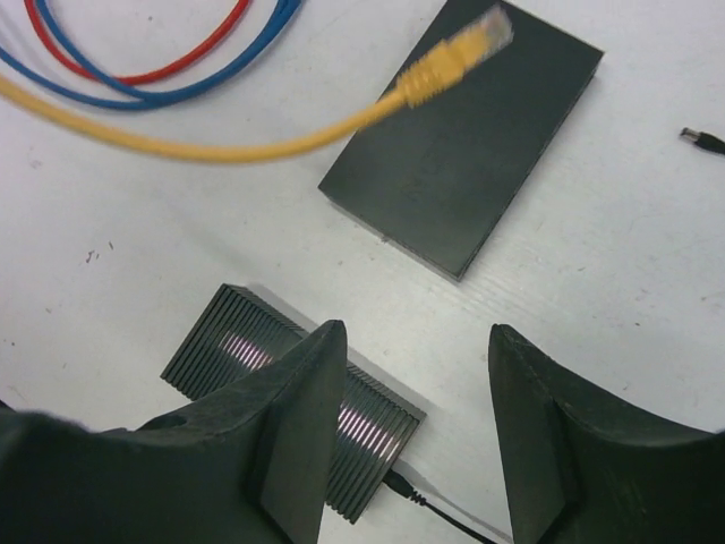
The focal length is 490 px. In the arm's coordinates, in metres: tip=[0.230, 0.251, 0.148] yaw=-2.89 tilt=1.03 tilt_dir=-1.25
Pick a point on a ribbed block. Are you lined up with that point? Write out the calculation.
Ribbed block: pixel (240, 337)
Where the gripper would land if lowered straight down: (448, 340)
Gap right in the image ≈ -0.116 m
Gap up in the image ≈ 0.001 m
Image right, in the arm's axes = (cos(yaw), sin(yaw)) = (cos(-2.89), sin(-2.89)) = (-0.969, -0.249)
Image up, in the arm's axes = (-sin(yaw), cos(yaw)) = (0.249, -0.969)
Move = gap right * image right + gap up * image up = -0.116 * (-0.969, -0.249) + 0.001 * (0.249, -0.969) = (0.113, 0.028) m
New position = tip + move = (0.230, 0.251) + (0.113, 0.028) = (0.343, 0.279) m
Distance to move = sqrt(0.113^2 + 0.028^2) = 0.116 m
Lined up (within 0.02 m)? 0.116 >= 0.02, so no
